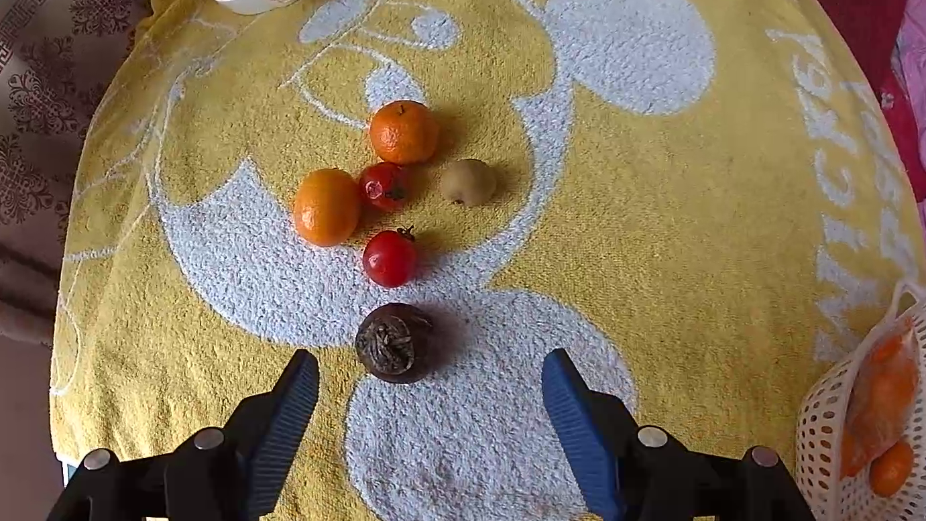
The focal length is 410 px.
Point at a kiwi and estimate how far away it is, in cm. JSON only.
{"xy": [469, 182], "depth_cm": 21.3}
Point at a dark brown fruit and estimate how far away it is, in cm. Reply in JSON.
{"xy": [394, 342], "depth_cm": 19.3}
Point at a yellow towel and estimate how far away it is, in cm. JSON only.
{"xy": [665, 229], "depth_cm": 20.4}
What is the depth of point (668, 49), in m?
0.232
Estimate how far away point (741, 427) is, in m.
0.161
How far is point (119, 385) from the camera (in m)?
0.241
